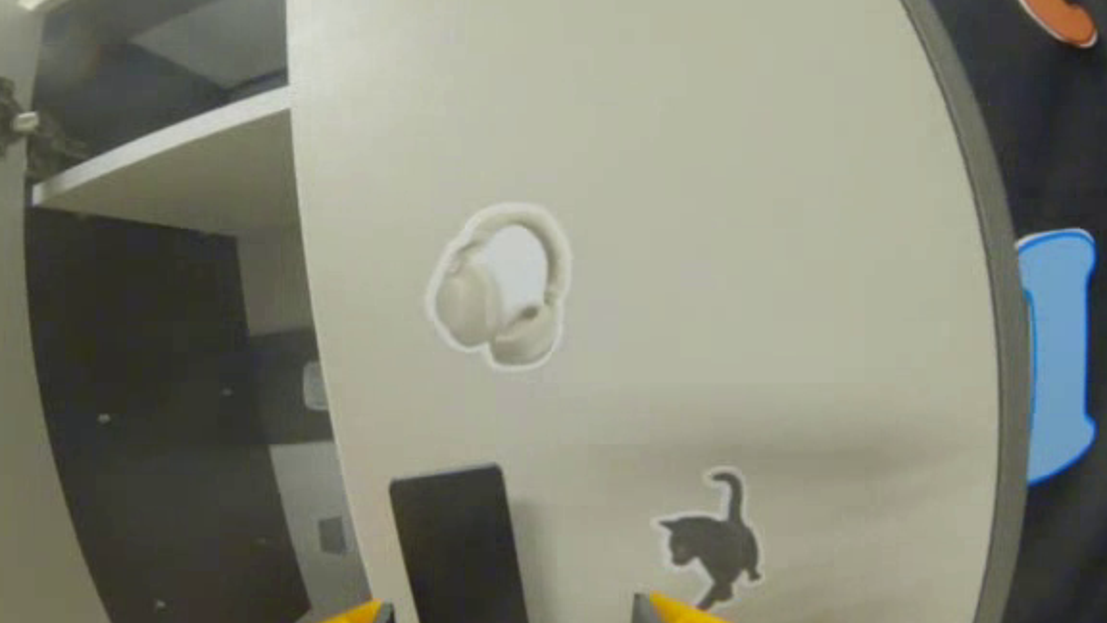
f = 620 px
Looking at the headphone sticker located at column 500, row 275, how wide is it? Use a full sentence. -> The true width of the headphone sticker located at column 500, row 275 is 0.043 m.
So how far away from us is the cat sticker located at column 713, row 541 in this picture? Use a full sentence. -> From the viewpoint of this photo, the cat sticker located at column 713, row 541 is 0.196 m away.
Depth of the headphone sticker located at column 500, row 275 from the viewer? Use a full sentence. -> The z-distance from the camera to the headphone sticker located at column 500, row 275 is 0.197 m.
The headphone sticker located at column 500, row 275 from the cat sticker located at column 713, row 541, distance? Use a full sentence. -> The segment joining the headphone sticker located at column 500, row 275 and the cat sticker located at column 713, row 541 has a length of 0.126 m.
